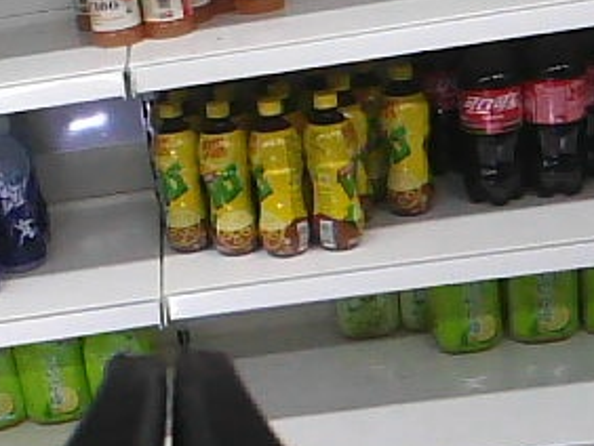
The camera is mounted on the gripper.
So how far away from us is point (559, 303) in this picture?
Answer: Looks like 1.554 m.
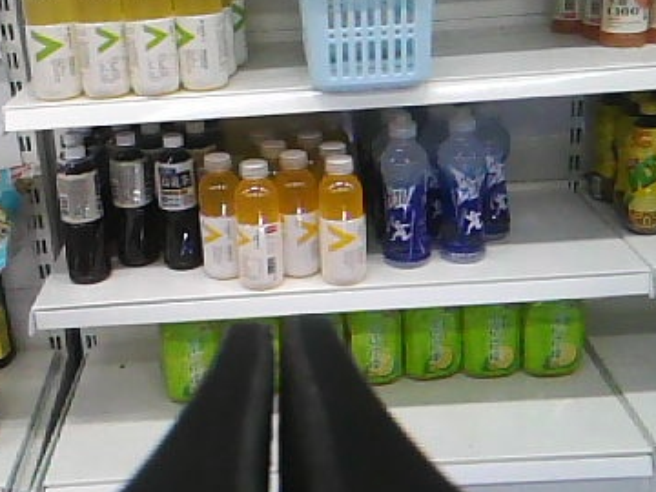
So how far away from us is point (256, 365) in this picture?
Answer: Looks like 0.102 m.
